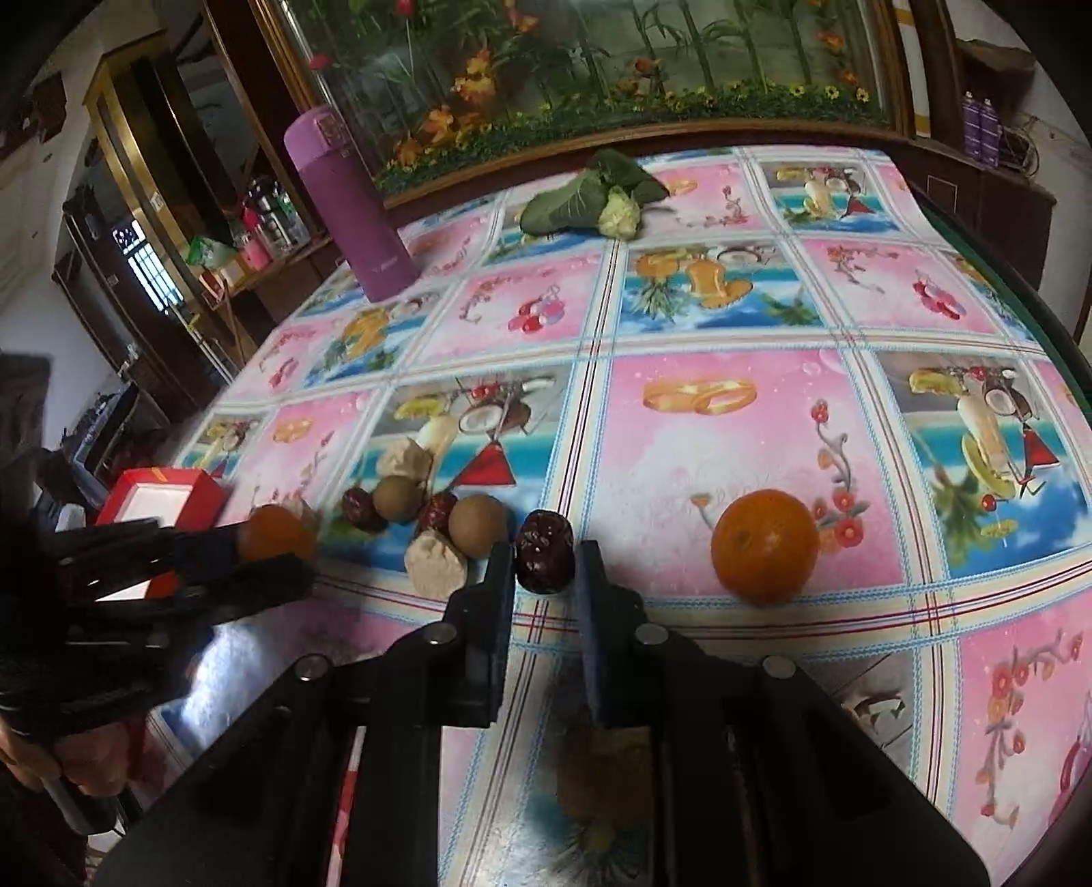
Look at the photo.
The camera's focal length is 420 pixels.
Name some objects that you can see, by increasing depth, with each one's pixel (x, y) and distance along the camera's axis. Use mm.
green leafy vegetable: [617, 169]; 297 mm
purple thermos bottle: [344, 194]; 315 mm
green leafy vegetable: [580, 203]; 320 mm
pink bottle: [254, 253]; 1353 mm

